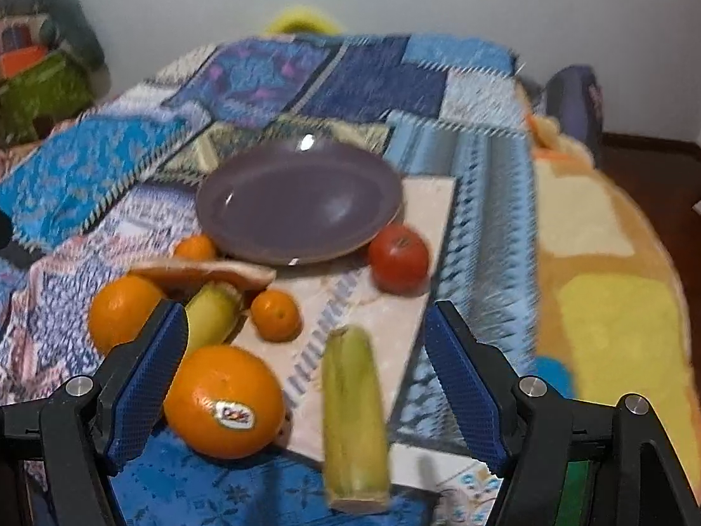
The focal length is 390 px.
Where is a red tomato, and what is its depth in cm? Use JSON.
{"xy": [397, 254], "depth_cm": 27.5}
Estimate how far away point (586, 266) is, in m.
0.273
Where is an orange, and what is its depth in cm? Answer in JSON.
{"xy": [224, 403], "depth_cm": 17.4}
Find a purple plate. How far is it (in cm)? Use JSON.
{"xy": [309, 200], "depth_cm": 37.4}
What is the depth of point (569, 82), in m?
1.140
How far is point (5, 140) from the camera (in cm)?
128.0
